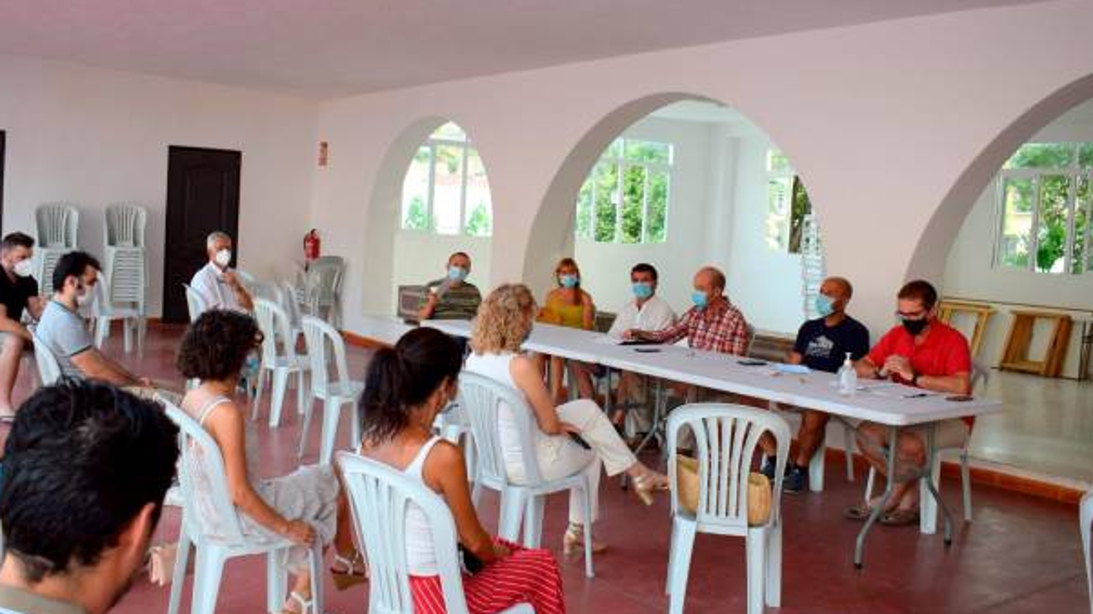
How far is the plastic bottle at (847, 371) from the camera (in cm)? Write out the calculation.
Edges: (847, 354), (848, 394)
Real span ~ 17.8 cm
Span in the image = sqrt((848 - 847)**2 + (394 - 354)**2) = 40 px
Focal length ~ 1140 px
Distance from the camera = focal length * real span / span in the image = 1140 * 17.8 / 40 = 507.3 cm
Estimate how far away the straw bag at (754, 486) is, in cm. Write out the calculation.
Edges: (676, 481), (772, 504)
Real span ~ 35.1 cm
Span in the image = sqrt((772 - 676)**2 + (504 - 481)**2) = 99 px
Distance from the camera = focal length * real span / span in the image = 1140 * 35.1 / 99 = 404.2 cm
